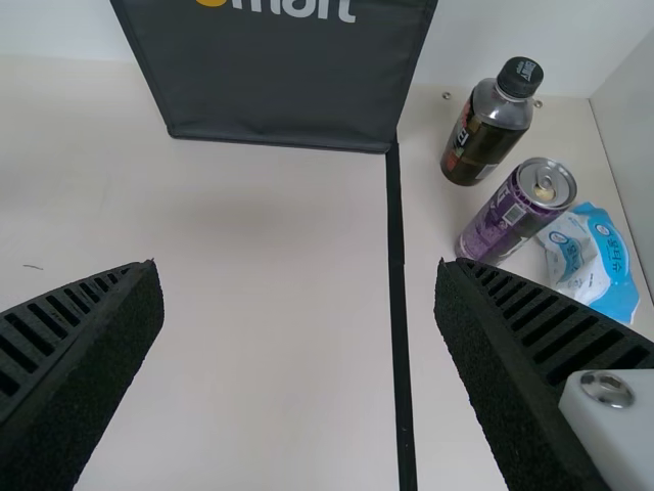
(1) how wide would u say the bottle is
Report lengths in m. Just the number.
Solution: 0.069
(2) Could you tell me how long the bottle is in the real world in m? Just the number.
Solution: 0.167
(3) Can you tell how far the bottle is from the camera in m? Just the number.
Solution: 0.429
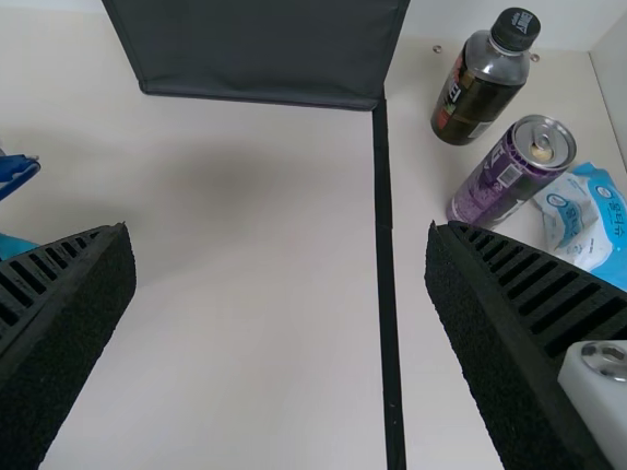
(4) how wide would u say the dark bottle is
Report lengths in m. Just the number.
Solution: 0.071
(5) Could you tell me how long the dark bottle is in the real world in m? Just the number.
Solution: 0.167
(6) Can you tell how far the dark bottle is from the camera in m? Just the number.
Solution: 0.429
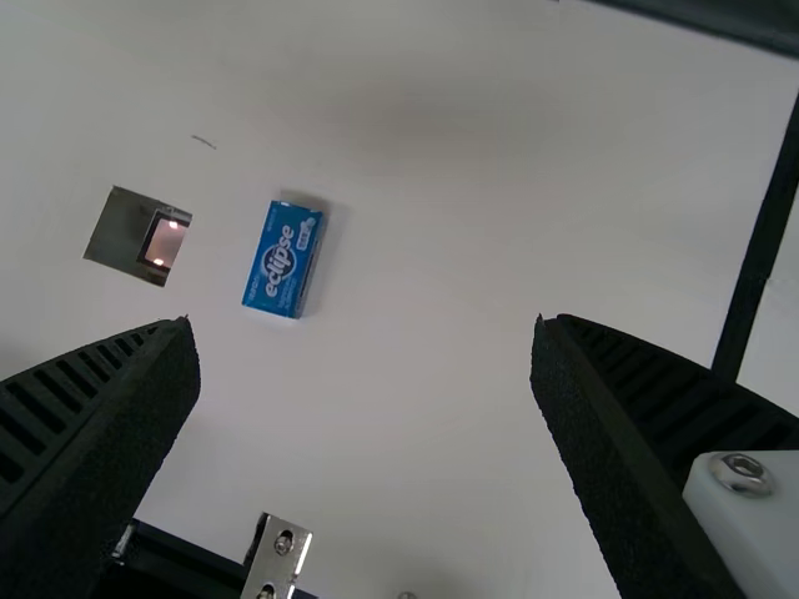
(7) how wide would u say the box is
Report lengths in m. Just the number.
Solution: 0.041
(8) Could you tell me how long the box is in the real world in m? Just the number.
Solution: 0.076
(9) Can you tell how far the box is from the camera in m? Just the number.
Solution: 0.334
